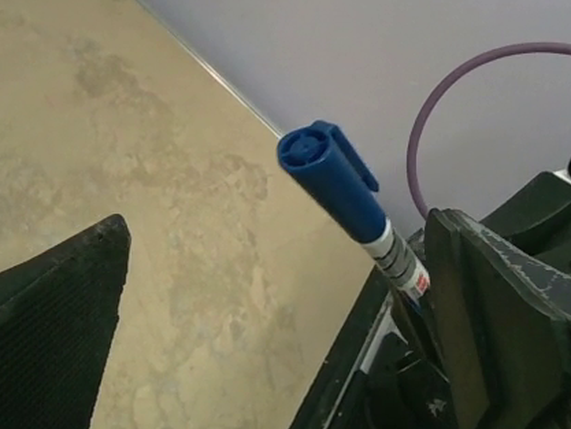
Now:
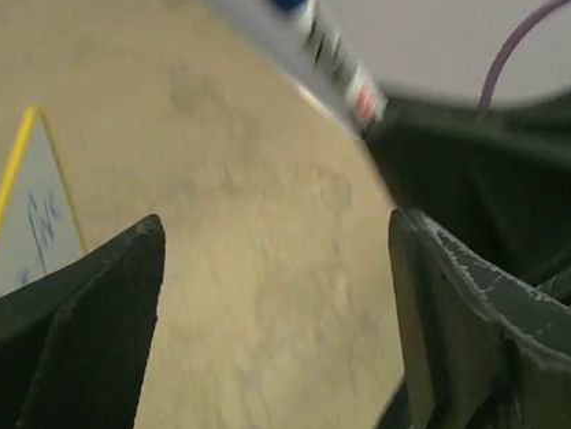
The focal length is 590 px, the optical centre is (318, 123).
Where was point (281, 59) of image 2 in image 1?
[195, 45]
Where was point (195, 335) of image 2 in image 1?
hidden
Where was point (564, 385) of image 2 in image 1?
on the gripper
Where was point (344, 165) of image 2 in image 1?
[260, 155]
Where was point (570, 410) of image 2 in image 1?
on the gripper
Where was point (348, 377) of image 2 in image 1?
[266, 373]
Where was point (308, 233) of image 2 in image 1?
[224, 225]
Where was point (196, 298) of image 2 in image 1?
hidden
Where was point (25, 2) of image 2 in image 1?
out of view
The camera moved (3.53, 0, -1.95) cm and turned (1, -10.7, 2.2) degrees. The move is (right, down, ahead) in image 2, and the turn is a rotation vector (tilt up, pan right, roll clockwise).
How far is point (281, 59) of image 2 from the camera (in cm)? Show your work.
Match in image 1: (195, 45)
Lens distortion: small
With the camera's turn undone = (195, 45) rotated by (-1, 10.7, -2.2) degrees = (304, 60)
Shift in x = 304 - 281 = 23 px
Pixels from centre = 304 - 318 = -14 px
Depth = (focal length * move right - pixels from centre * move ahead) / shift = (590 * 3.53 - (-14) * (-1.95)) / 23 = (2082.7 - 27.3) / 23 = 2055.4 / 23 = 89.4 cm
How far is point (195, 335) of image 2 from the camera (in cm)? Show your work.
Match in image 1: hidden, so can't triangulate
Depth: about 55.1 cm
